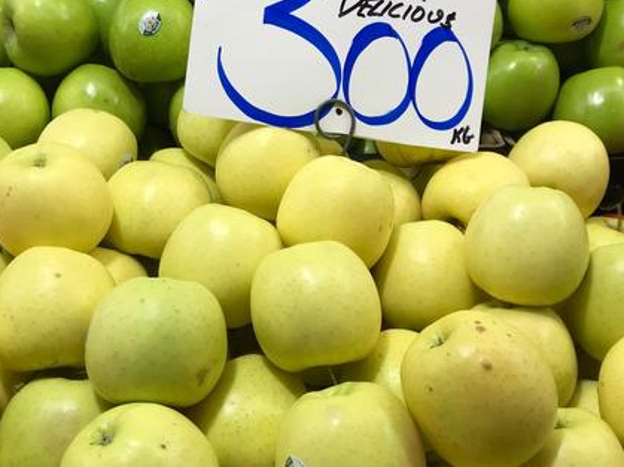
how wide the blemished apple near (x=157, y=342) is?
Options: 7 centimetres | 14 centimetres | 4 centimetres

7 centimetres

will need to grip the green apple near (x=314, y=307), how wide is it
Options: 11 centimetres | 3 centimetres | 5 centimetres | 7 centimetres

7 centimetres

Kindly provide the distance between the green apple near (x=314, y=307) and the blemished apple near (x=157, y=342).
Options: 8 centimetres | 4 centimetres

8 centimetres

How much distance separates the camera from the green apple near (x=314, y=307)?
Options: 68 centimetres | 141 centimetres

68 centimetres

